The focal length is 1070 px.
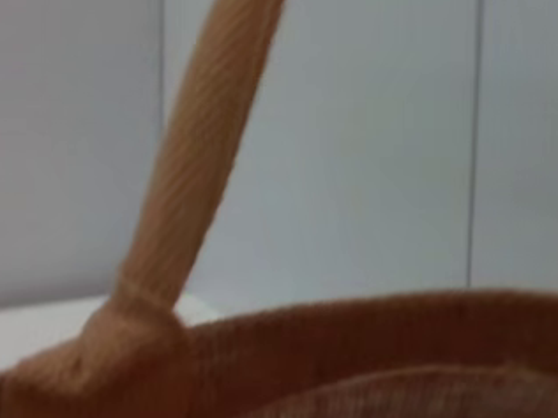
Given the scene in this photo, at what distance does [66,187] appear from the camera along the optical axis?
92.1 centimetres

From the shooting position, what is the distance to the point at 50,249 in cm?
92.4

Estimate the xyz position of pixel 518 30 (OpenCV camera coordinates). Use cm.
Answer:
(12.6, -9.4, 55.9)

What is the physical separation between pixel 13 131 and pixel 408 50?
38.7 cm

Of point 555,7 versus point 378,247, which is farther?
point 378,247

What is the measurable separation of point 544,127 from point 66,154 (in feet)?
1.593

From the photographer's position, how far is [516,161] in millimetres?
572

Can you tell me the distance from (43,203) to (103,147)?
0.234 feet

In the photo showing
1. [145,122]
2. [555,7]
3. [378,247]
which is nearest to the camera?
[555,7]

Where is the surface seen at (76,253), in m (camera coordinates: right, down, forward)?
(-0.177, 0.038, 0.938)

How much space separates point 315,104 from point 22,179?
29.2cm

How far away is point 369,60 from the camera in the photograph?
2.225 feet

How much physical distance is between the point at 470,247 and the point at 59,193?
42.9 centimetres

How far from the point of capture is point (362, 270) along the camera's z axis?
2.322 ft

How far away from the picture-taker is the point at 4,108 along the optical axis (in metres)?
0.876

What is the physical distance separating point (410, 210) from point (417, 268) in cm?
3.6

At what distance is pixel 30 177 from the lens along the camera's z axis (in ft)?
2.958

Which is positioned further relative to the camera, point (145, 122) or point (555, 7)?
point (145, 122)

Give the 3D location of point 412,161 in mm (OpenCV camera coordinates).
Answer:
(81, -29, 648)

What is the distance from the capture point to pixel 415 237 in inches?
25.78

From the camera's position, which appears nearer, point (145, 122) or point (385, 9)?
point (385, 9)

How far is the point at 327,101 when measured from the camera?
2.376 feet

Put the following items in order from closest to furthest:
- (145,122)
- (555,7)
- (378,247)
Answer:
1. (555,7)
2. (378,247)
3. (145,122)
